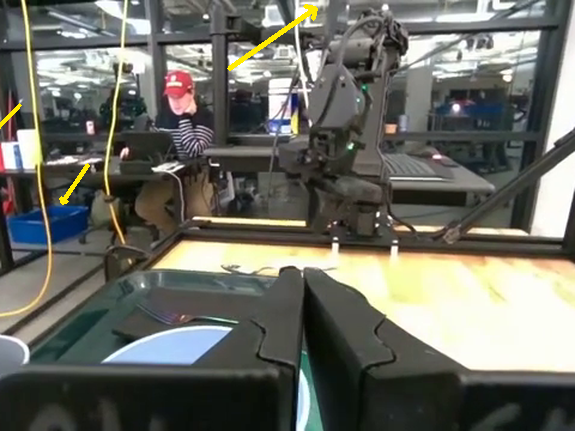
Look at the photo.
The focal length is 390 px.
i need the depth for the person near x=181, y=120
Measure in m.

2.39 meters.

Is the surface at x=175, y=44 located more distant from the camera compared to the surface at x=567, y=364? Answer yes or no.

Yes.

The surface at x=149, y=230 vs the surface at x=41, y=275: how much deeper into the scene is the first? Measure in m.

0.41 meters.

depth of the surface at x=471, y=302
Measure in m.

0.55 meters.

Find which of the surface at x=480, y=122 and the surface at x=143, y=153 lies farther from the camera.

The surface at x=480, y=122.

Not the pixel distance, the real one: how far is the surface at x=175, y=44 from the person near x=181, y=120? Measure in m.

1.33 meters.

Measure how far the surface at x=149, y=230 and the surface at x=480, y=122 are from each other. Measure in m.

2.79 meters.

